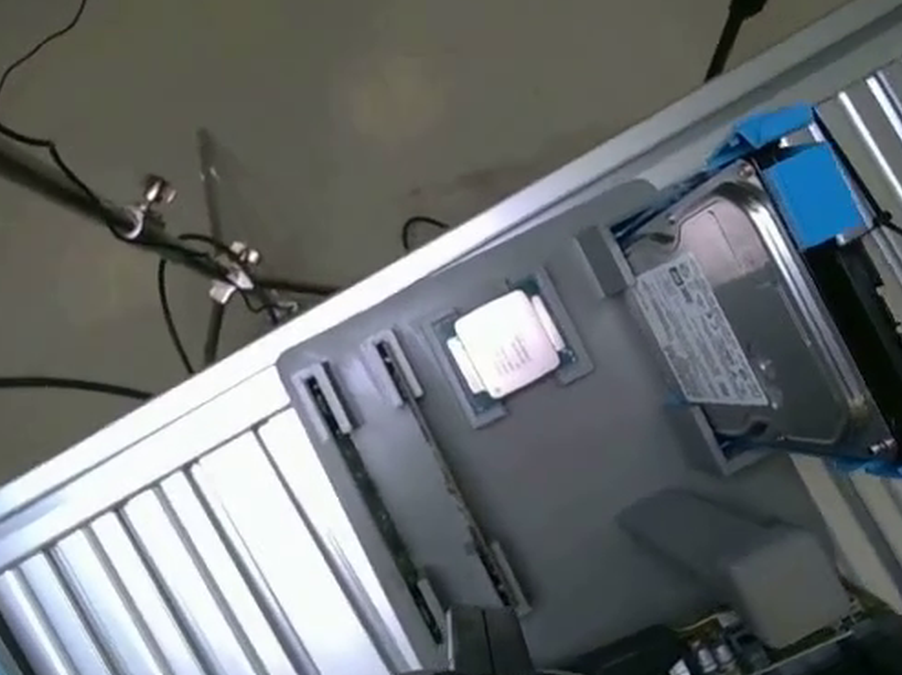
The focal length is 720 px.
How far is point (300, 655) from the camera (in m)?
0.354
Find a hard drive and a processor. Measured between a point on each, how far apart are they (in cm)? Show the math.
Hard drive: at (756, 342), depth ≈ 24.5 cm
Processor: at (509, 350), depth ≈ 34.0 cm
Offset in the image plane ≈ 7.3 cm
Depth offset = 34.0 - 24.5 = 9.5 cm
Straight-line distance = sqrt(offset in the image plane^2 + depth offset^2) = sqrt(7.3^2 + 9.5^2) = 12.0 cm
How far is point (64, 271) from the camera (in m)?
1.204
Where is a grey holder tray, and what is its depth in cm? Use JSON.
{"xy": [610, 463], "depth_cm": 35.2}
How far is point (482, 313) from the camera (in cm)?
34.0
